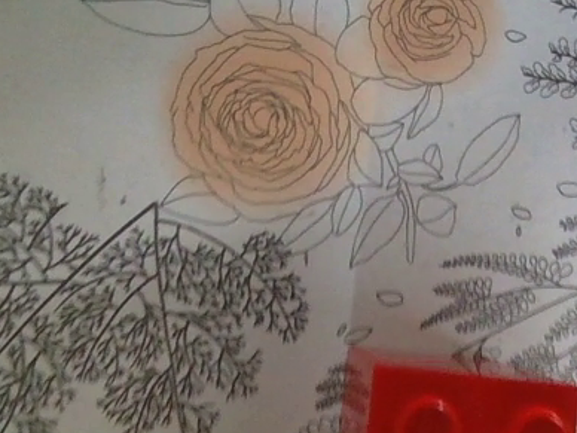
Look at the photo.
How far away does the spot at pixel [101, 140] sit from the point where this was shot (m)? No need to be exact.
0.13
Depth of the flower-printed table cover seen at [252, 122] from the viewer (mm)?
126
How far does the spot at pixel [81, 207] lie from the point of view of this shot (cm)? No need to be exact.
12
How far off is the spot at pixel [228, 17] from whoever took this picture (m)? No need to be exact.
0.13
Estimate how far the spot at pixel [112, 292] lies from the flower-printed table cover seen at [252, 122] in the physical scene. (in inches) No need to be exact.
2
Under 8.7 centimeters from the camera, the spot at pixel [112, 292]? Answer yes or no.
No.
